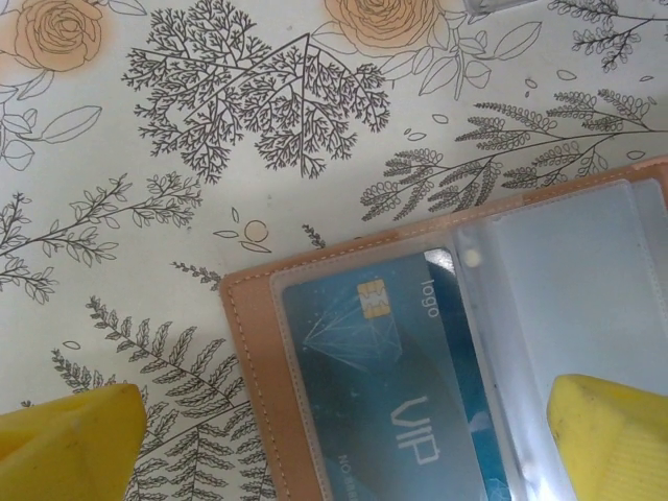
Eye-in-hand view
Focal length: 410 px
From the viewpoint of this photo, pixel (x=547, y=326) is 0.137 m away.
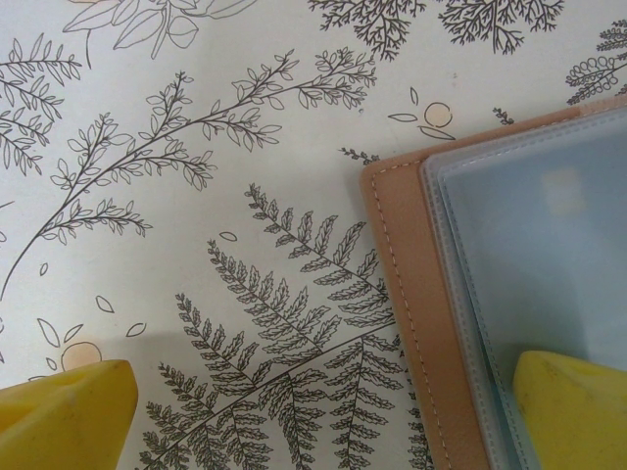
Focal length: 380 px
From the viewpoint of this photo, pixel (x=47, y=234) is 0.115 m away.
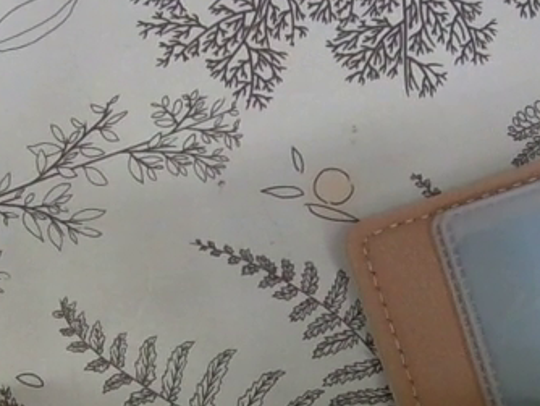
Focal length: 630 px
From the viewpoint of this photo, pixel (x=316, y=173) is 0.122 m away.
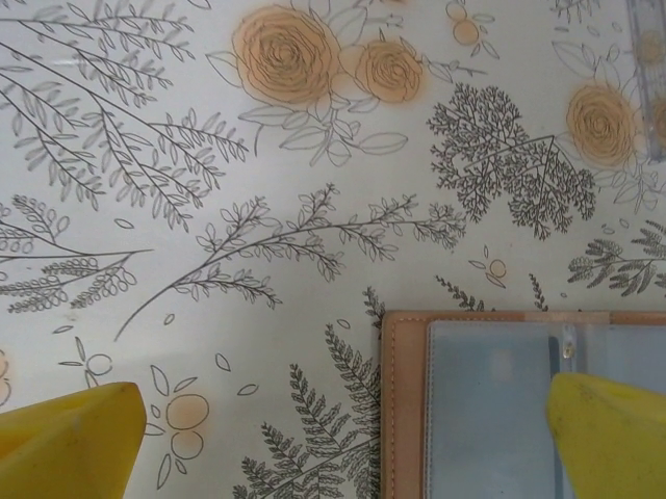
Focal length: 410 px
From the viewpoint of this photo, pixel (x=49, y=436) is 0.068 m away.
